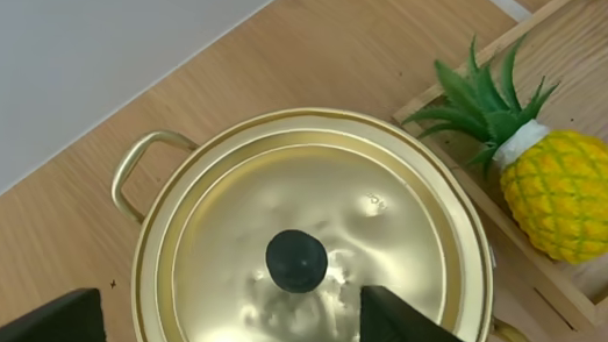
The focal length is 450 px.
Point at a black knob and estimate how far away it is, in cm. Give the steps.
Location: (295, 255)
Endpoints: (268, 247), (323, 275)
Apparent size = sqrt((323 - 268)**2 + (275 - 247)**2) = 62 px
True size ~ 2.7 cm
Depth = focal length * true size / apparent size = 450 * 2.7 / 62 = 19.6 cm
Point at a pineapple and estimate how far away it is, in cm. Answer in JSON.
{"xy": [571, 191], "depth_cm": 21.3}
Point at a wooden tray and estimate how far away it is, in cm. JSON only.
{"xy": [587, 45], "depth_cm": 29.4}
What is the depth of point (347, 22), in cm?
34.1
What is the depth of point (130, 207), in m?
0.235
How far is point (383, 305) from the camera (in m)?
0.102
